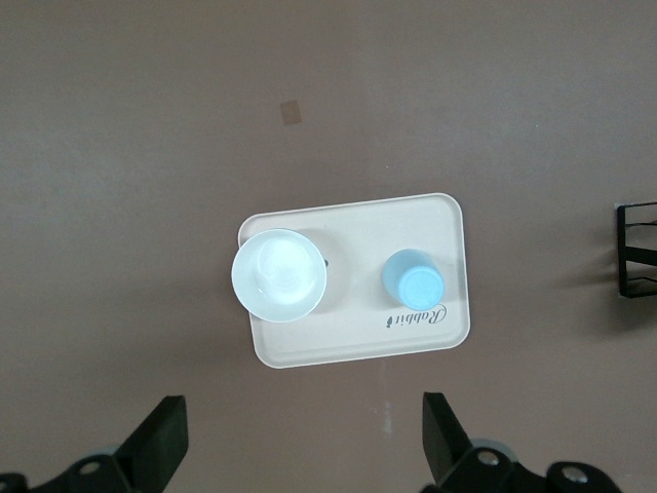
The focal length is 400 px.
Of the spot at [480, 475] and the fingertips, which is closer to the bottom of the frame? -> The spot at [480, 475] is nearer the bottom of the frame than the fingertips.
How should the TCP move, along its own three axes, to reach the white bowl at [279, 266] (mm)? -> The white bowl is 60 mm to the left, 9 mm up and 374 mm forward.
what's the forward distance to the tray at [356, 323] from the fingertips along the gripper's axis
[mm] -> Approximately 396 mm.
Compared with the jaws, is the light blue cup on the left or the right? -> Right, as far as I can tell.
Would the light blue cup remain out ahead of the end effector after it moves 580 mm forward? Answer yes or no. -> No
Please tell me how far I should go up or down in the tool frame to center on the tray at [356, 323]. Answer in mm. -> The TCP, moving up or down in the gripper's own frame to center on the tray at [356, 323], needs to go 75 mm down.
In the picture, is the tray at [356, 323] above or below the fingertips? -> The tray at [356, 323] appears above the fingertips in the picture.
